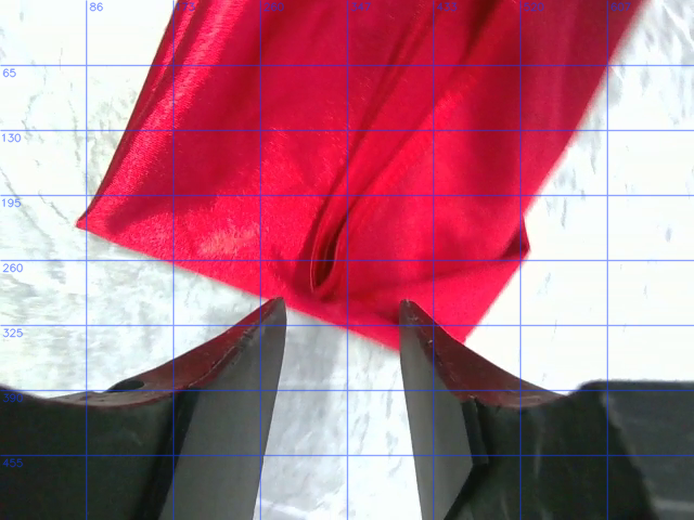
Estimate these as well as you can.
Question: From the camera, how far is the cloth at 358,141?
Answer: 168 millimeters

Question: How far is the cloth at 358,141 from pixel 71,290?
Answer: 124 millimeters

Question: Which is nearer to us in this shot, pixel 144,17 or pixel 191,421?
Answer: pixel 191,421

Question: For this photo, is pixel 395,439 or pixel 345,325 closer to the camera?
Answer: pixel 345,325

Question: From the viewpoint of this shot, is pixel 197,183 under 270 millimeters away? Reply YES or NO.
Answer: YES

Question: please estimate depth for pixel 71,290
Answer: 161 millimeters

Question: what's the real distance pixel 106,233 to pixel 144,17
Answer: 75 millimeters

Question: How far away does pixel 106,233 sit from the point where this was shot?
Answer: 153 millimeters

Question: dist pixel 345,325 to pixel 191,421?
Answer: 125 millimeters

